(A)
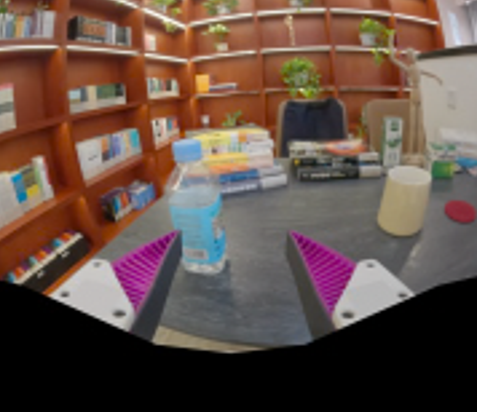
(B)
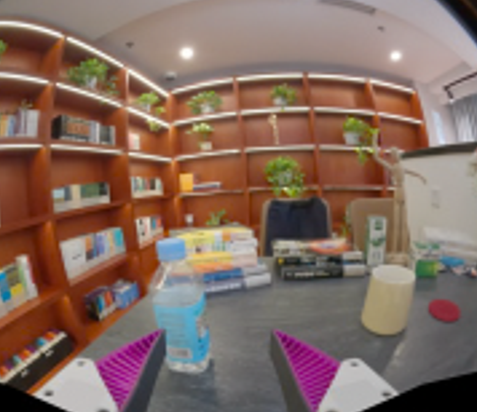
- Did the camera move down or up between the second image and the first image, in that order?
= down
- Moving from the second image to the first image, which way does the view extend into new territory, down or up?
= down
